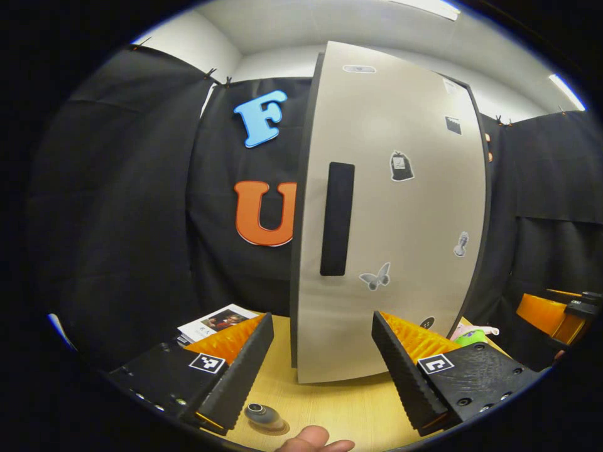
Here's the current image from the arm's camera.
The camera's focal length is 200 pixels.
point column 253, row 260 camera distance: 0.808 m
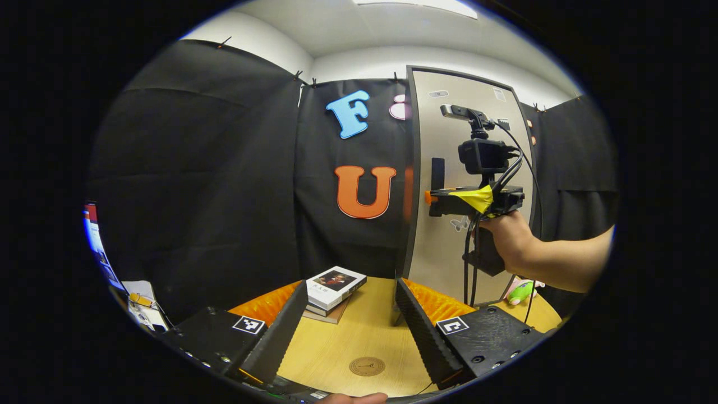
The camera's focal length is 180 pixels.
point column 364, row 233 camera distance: 0.892 m
